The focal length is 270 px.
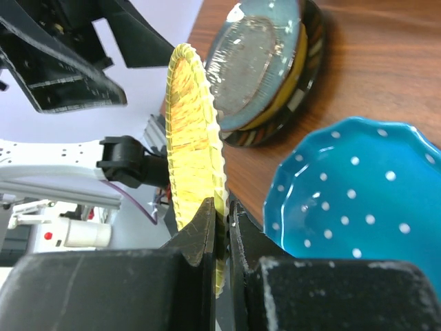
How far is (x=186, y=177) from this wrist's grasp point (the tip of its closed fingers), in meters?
0.094

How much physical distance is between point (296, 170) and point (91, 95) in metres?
0.222

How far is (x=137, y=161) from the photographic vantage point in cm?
50.9

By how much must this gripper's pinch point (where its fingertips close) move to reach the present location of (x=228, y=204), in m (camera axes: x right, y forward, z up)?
(0.002, -0.030, 0.003)

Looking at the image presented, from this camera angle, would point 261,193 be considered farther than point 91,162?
No

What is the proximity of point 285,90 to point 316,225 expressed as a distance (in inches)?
6.30

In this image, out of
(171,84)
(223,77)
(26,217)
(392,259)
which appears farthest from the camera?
(26,217)

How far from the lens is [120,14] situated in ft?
0.826

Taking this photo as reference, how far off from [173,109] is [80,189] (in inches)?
27.95

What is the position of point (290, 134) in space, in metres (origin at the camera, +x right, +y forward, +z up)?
(0.083, 0.351, 0.045)

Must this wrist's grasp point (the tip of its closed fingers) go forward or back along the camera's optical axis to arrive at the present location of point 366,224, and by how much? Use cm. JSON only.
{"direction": "forward", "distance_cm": 9.1}

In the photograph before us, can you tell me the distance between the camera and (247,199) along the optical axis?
1.285ft

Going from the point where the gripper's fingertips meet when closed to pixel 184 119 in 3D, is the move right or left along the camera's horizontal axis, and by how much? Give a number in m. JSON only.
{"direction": "left", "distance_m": 0.032}

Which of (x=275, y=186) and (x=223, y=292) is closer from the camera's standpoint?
(x=275, y=186)

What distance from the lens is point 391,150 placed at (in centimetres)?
23.5

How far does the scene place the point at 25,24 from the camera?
0.616 ft

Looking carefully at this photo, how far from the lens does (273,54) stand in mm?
345

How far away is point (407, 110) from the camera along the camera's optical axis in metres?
0.241

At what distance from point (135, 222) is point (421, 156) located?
673 mm

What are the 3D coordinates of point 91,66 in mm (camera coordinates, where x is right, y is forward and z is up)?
(-100, 199, 76)

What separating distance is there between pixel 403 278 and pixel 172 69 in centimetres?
20.9

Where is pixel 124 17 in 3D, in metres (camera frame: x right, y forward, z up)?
(-0.095, 0.251, 0.143)

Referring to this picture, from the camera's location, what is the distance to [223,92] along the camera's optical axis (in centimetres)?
41.7

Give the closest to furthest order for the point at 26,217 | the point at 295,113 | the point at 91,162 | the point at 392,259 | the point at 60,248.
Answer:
the point at 392,259 → the point at 295,113 → the point at 91,162 → the point at 60,248 → the point at 26,217

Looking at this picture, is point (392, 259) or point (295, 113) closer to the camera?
point (392, 259)

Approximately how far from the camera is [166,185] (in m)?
0.576

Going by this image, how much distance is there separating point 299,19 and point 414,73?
13.7cm
